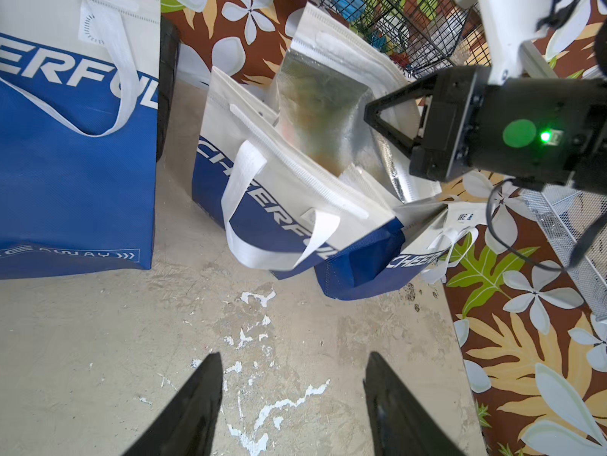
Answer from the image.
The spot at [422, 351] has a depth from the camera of 582 mm.
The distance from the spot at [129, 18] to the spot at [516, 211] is 859 mm.
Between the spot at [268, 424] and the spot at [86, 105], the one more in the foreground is the spot at [86, 105].
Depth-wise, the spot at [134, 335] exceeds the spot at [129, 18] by 71 mm.
